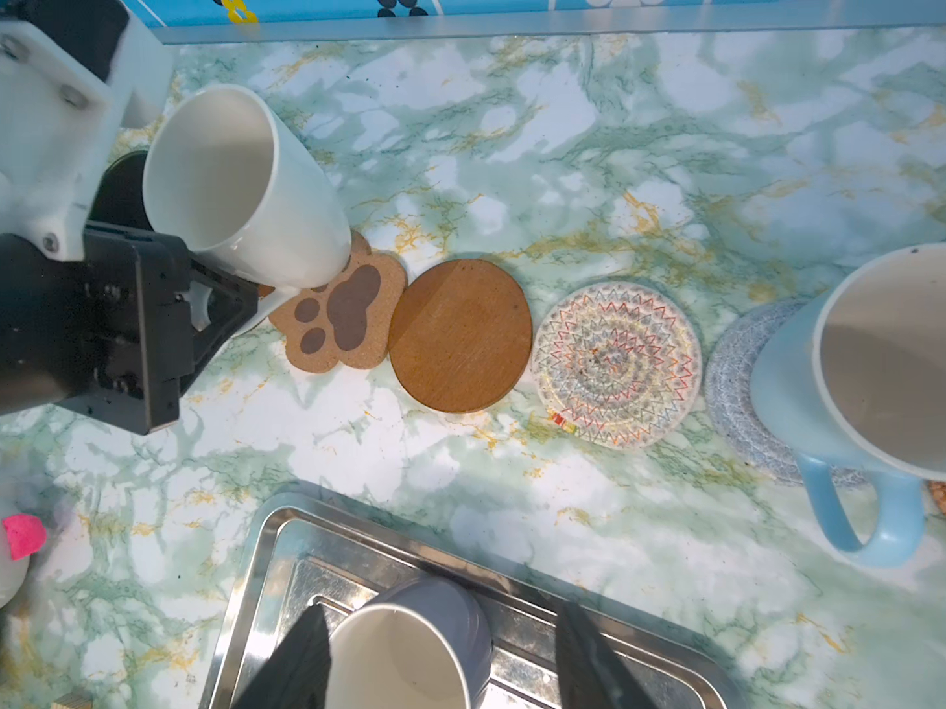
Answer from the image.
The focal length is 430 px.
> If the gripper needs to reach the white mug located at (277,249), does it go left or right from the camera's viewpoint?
Left
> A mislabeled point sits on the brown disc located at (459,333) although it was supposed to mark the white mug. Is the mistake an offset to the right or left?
Right
